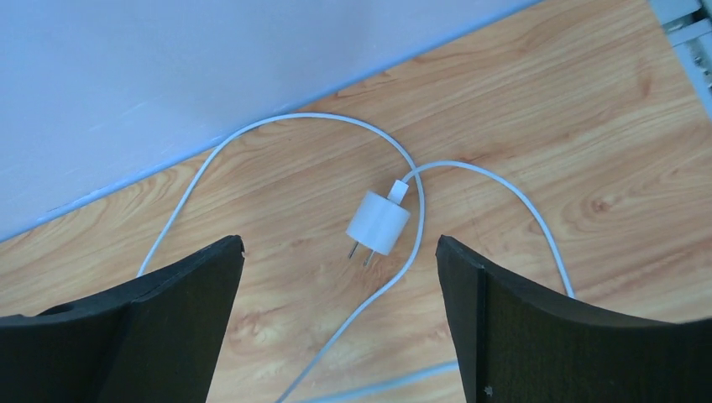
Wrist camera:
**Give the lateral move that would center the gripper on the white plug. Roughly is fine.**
Around 2 cm right.

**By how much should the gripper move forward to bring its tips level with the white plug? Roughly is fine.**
Close to 6 cm.

